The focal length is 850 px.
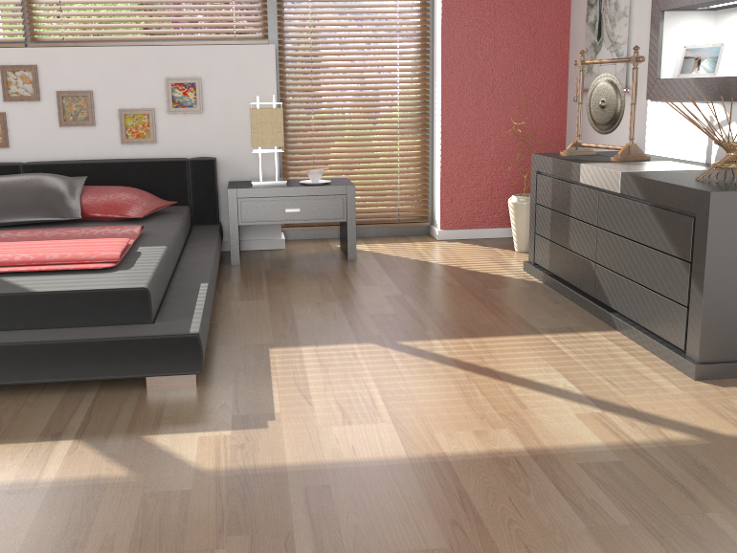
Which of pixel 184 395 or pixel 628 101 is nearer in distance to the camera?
pixel 184 395

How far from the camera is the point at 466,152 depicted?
5281 mm

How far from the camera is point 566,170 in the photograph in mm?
3849

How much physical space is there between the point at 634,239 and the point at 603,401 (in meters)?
0.85

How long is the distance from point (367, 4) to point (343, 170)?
102cm

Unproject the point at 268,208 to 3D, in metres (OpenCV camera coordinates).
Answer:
(-0.55, -0.38, 4.64)

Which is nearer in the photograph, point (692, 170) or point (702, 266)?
point (702, 266)

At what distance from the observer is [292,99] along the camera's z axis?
207 inches

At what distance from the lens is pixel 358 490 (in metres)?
2.03

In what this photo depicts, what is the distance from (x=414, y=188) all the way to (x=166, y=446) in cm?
344

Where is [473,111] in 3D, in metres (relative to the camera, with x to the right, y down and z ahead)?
(0.64, -1.01, 5.23)

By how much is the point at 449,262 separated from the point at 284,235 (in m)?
1.26

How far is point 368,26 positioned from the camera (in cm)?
527

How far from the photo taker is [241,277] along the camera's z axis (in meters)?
4.35

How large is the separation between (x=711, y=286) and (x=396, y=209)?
2934mm

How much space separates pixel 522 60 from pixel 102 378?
350 centimetres

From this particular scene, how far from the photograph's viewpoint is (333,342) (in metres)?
3.22

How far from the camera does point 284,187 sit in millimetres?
4628

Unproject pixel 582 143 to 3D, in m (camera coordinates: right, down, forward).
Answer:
(1.03, -0.64, 4.12)

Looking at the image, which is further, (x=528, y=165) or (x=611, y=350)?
(x=528, y=165)

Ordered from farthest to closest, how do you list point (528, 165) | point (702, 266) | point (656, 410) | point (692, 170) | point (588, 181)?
1. point (528, 165)
2. point (588, 181)
3. point (692, 170)
4. point (702, 266)
5. point (656, 410)

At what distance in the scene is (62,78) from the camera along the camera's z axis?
4.76 meters

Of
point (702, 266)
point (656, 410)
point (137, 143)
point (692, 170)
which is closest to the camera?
point (656, 410)
